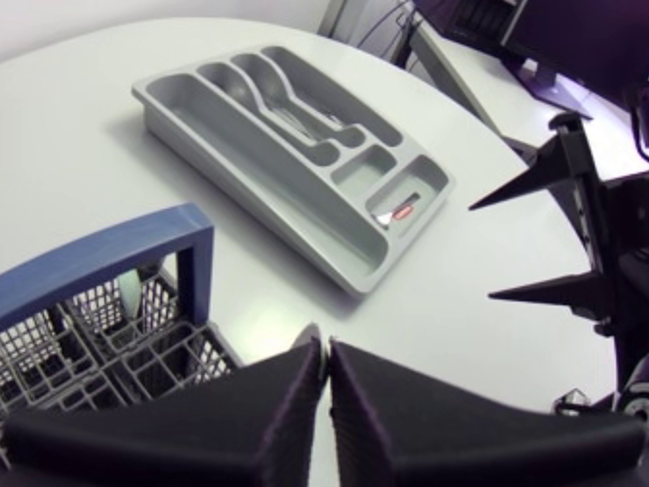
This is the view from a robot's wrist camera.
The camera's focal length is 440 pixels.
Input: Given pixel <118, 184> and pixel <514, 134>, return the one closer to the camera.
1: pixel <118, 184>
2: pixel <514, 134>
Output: 1
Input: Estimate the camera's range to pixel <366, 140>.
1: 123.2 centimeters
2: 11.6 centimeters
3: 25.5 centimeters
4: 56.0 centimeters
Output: 4
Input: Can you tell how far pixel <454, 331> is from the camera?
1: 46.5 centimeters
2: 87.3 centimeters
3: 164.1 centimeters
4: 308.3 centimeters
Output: 1
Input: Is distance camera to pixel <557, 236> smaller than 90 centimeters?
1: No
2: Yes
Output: 2
